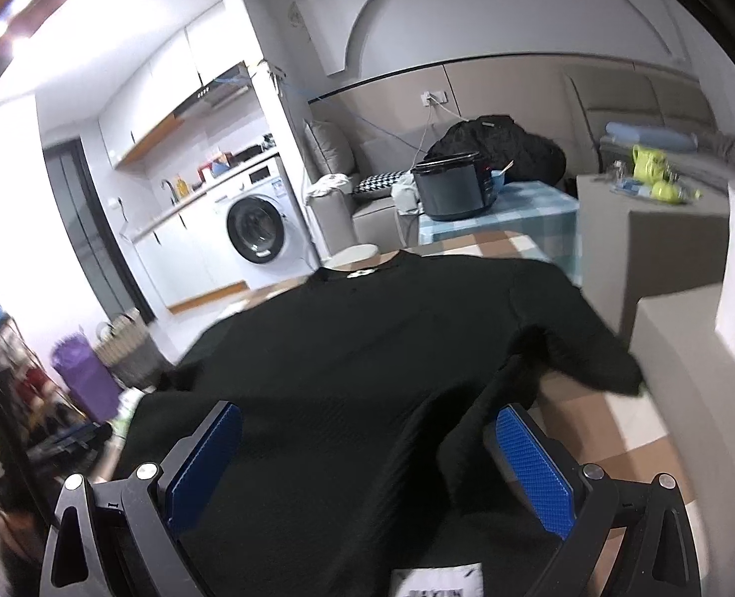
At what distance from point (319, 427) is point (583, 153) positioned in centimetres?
304.8

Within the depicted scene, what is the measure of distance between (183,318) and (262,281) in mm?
1071

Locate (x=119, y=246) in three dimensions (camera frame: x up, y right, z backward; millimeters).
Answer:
(612, -2628, -2415)

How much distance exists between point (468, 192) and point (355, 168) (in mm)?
1647

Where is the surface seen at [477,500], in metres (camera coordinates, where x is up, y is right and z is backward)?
(-0.133, 0.074, -0.161)

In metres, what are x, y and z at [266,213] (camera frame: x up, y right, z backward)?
(0.670, -0.782, -2.224)

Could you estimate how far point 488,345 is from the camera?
0.304m

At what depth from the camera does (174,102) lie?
197.5cm

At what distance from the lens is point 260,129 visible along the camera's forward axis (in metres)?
2.411

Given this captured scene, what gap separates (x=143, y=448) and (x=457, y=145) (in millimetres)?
2085

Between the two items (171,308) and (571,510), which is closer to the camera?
(571,510)

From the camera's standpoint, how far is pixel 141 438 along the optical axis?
0.298 meters

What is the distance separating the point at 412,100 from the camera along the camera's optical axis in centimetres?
224.9

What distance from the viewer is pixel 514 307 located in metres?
0.327

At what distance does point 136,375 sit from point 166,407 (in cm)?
163.3

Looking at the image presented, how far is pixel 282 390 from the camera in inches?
13.70

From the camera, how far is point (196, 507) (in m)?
0.066

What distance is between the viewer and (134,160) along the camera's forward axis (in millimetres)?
2482

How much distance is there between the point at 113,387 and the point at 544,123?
3823 mm

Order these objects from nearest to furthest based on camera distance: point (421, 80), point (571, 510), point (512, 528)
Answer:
point (571, 510), point (512, 528), point (421, 80)

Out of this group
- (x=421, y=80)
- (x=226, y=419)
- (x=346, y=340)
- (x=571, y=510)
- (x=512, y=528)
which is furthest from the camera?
(x=421, y=80)

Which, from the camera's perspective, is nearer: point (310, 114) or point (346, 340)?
point (346, 340)

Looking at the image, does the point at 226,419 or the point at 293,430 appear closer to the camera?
the point at 226,419
